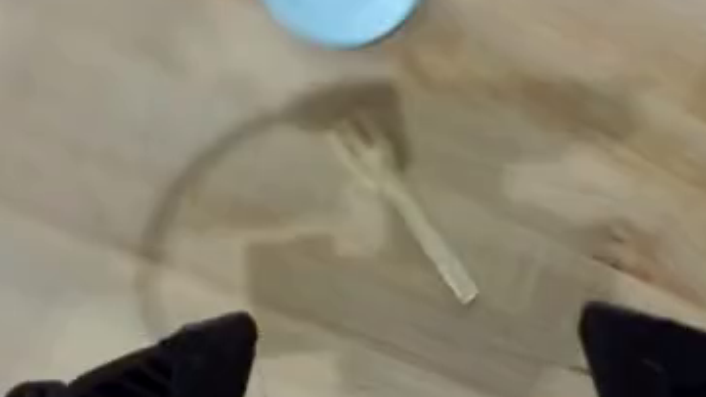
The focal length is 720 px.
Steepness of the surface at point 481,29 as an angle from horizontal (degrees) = 0
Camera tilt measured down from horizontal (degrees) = 84
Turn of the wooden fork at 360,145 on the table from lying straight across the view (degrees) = 50
